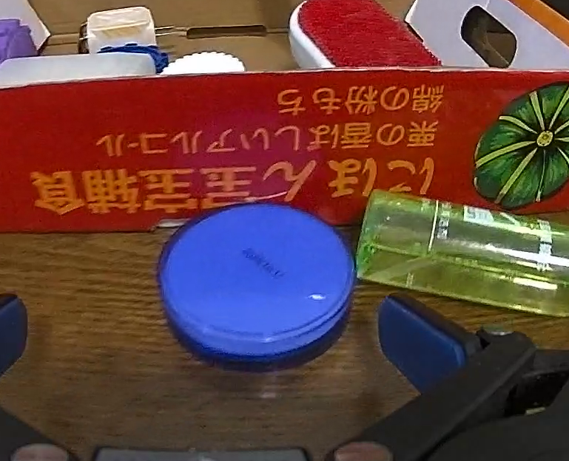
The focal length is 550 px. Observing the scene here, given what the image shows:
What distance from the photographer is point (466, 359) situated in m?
0.094

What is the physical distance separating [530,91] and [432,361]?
0.400 feet

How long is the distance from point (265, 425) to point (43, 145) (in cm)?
12.3

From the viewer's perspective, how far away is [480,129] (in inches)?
7.77

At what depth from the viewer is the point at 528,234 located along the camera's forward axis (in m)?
0.175

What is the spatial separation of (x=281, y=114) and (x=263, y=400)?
9.4cm

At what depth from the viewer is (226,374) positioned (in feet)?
0.561

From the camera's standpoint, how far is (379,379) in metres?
0.170

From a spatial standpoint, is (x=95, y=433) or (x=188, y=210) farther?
(x=188, y=210)

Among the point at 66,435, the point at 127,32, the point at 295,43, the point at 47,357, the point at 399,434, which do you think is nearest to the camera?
the point at 399,434

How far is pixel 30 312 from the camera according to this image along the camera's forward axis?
0.184 metres

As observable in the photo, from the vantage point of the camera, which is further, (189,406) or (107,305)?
(107,305)

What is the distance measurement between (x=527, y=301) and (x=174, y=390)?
4.76 inches

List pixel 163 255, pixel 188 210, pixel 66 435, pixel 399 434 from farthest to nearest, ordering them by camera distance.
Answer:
pixel 188 210 > pixel 163 255 > pixel 66 435 > pixel 399 434

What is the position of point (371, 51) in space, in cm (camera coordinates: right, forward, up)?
(4.3, 24.9, 8.3)

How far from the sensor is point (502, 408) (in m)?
0.087

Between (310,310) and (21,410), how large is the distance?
0.097 meters

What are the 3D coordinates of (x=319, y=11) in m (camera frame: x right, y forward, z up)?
(0.020, 0.269, 0.112)

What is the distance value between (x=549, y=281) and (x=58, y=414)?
0.535 ft

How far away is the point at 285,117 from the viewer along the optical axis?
0.609 feet

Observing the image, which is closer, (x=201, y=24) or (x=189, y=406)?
(x=189, y=406)

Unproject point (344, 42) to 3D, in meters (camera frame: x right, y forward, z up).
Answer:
(0.030, 0.255, 0.090)

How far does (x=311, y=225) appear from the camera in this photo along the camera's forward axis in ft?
0.654
